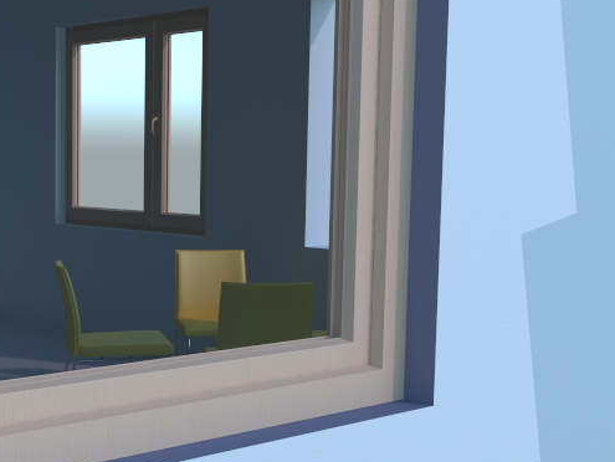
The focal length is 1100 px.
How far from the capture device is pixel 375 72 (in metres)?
1.93

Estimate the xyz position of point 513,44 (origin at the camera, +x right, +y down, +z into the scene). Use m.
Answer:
(0.37, -0.34, 2.06)

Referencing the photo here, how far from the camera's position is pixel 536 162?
7.02 feet

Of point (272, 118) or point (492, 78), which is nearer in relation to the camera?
point (492, 78)

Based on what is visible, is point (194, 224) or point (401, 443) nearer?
point (401, 443)

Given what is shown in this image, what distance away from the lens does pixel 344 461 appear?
1.79m

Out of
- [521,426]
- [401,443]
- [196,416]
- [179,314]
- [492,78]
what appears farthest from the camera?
[179,314]

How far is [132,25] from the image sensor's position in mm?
6559

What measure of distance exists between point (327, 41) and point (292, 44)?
174mm

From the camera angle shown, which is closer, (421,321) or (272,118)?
(421,321)

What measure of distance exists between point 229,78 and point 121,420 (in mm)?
4520

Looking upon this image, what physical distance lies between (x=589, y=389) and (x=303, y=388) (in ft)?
2.63

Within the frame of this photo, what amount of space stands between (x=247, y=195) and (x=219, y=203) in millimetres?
229

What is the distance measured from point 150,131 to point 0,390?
5057 millimetres

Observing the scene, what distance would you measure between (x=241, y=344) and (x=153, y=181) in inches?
102

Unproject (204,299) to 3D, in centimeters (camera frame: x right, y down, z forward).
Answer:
(-50, 34, 537)

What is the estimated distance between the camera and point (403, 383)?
6.55ft

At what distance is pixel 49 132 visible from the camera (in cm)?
711

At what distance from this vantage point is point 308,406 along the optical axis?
71.5 inches

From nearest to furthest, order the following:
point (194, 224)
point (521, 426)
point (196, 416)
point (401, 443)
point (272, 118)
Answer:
point (196, 416) → point (401, 443) → point (521, 426) → point (272, 118) → point (194, 224)

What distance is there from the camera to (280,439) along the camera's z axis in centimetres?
168

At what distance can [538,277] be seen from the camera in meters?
2.17

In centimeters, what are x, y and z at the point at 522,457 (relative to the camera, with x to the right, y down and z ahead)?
(42, 44, 217)
